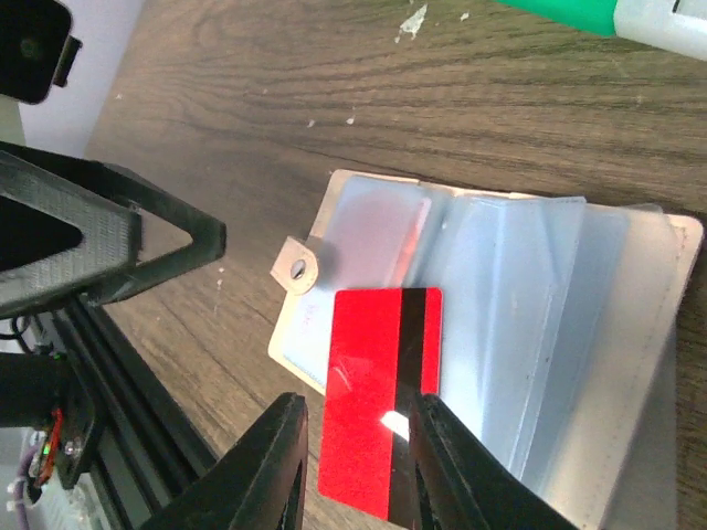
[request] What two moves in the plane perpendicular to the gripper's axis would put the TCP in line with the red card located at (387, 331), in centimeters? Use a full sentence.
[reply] To center the red card located at (387, 331) on the tool axis, the gripper moves 1.2 cm to the right and 2.6 cm down.
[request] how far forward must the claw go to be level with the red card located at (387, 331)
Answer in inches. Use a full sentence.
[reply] To be level with the red card located at (387, 331), the gripper must still advance 2.9 in.
